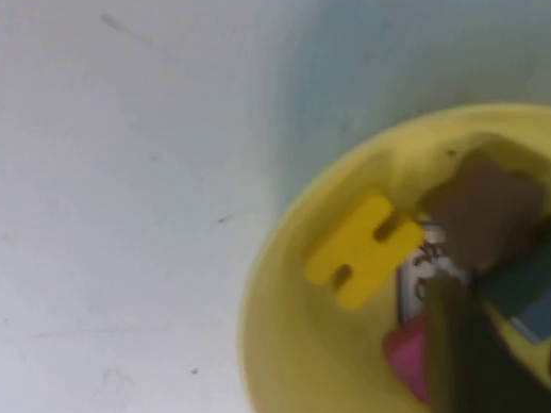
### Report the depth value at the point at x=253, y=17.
roughly 19.4 cm

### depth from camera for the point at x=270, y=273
roughly 17.7 cm

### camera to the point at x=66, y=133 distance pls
roughly 20.2 cm

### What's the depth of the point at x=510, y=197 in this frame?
roughly 19.2 cm

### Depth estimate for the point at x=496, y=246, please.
roughly 19.7 cm

